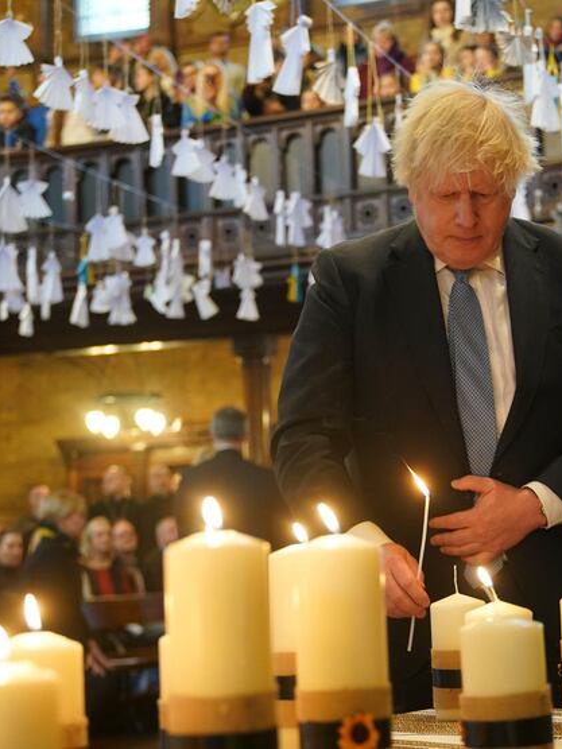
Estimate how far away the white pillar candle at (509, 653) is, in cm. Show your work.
Endpoints: (460, 657), (545, 657)
Physical span ≈ 7.9 cm
Span in pixels = 545 − 460 = 85 px
Focal length ≈ 1420 px
Depth = focal length × physical span / span in pixels = 1420 × 7.9 / 85 = 132.0 cm
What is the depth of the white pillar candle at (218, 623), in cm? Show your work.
Endpoints: (213, 498), (219, 748)
Physical span ≈ 18.5 cm
Span in pixels = √((219 − 213)² + (748 − 498)²) = 250 px
Depth = focal length × physical span / span in pixels = 1420 × 18.5 / 250 = 105.1 cm
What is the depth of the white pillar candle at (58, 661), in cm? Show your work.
Endpoints: (28, 593), (86, 748)
Physical span ≈ 14.1 cm
Span in pixels = √((86 − 28)² + (748 − 593)²) = 165 px
Depth = focal length × physical span / span in pixels = 1420 × 14.1 / 165 = 121.3 cm
